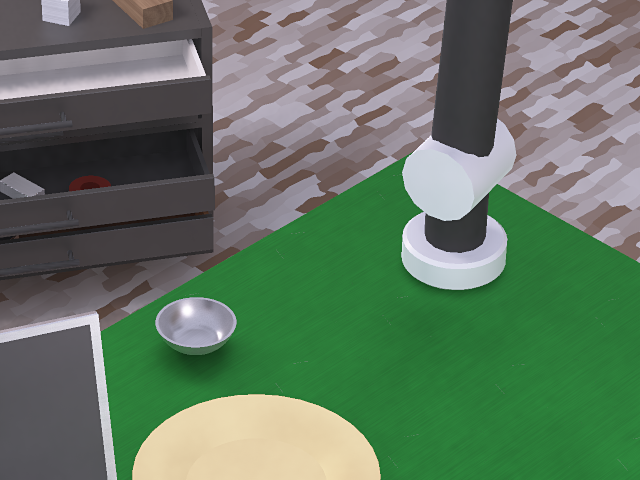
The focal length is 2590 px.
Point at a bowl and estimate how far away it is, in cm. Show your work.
Position in the image: (196, 325)
Edge pixels: (156, 326), (235, 326)
Size in pixels = 235 − 156 = 79 px
Real size ≈ 8.1 cm
Depth = focal length × real size ÷ size in pixels = 2590 × 8.1 ÷ 79 = 265.6 cm
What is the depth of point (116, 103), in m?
3.986
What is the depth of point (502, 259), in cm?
275.8
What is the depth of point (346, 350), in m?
2.662
